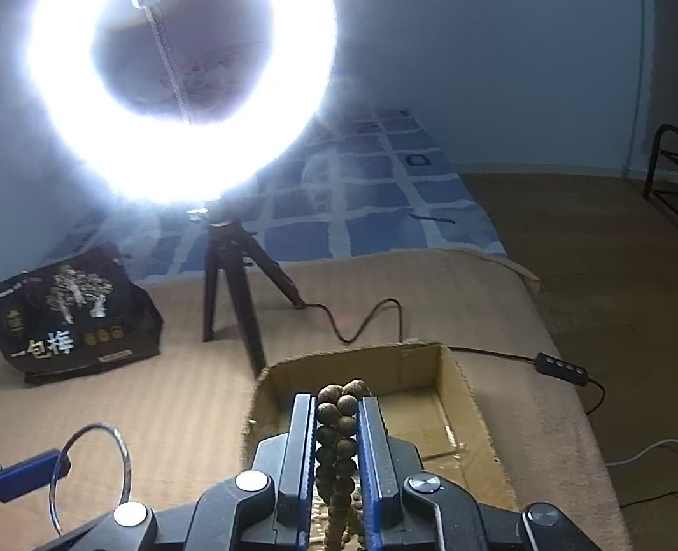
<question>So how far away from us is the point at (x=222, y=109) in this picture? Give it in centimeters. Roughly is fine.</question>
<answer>About 28 cm.</answer>
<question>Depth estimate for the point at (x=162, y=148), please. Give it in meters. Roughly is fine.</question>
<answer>About 0.30 m.</answer>
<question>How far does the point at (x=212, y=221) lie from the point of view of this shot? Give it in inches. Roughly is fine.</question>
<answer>About 14 in.</answer>
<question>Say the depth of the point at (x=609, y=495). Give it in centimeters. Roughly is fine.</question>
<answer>About 25 cm.</answer>
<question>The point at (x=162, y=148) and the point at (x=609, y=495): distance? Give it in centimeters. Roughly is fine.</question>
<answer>About 51 cm.</answer>
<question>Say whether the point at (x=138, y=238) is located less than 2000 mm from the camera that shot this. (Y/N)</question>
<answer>Y.</answer>
